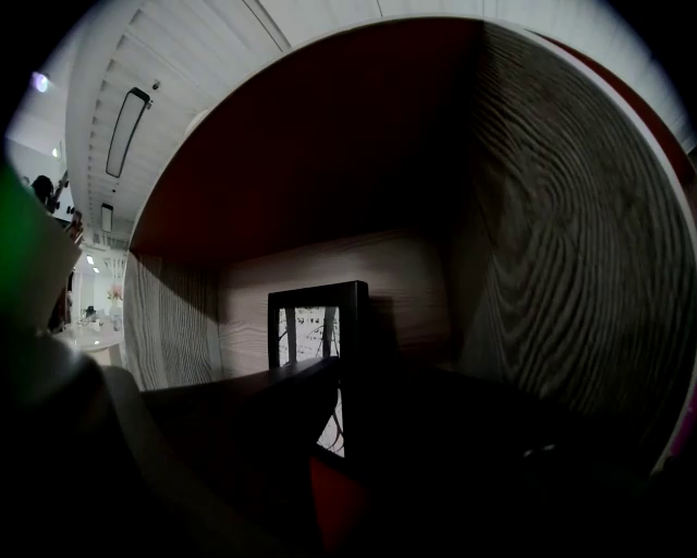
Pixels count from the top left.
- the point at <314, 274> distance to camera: 6.3 in
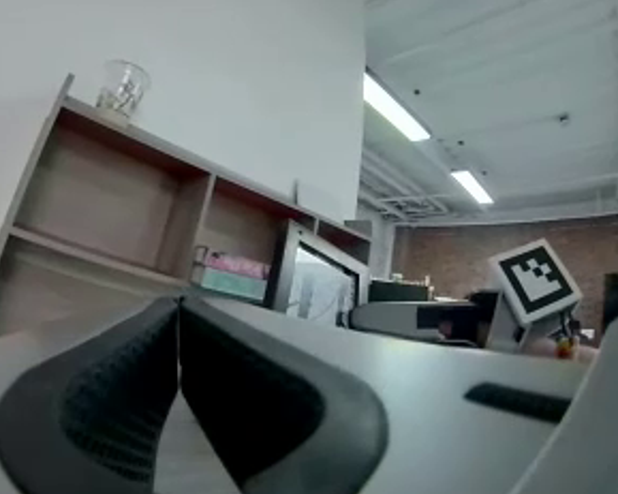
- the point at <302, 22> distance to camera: 38.0 in
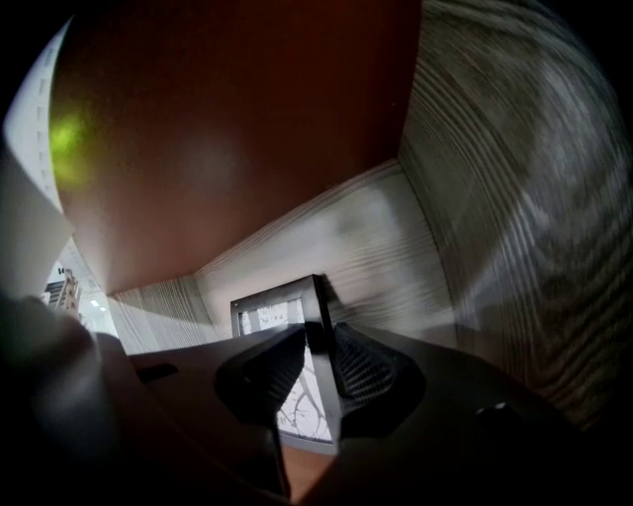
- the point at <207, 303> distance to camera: 7.6 in
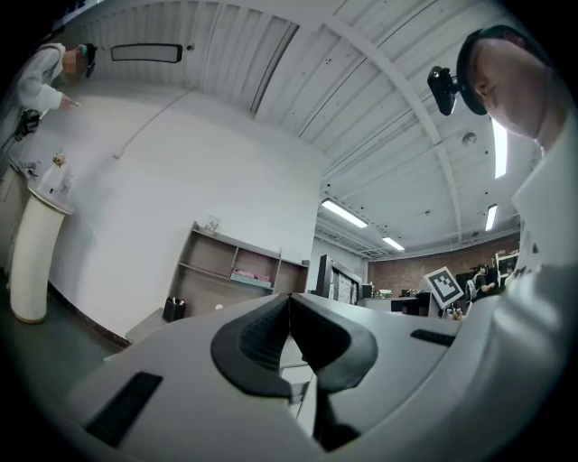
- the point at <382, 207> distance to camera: 104.5 in
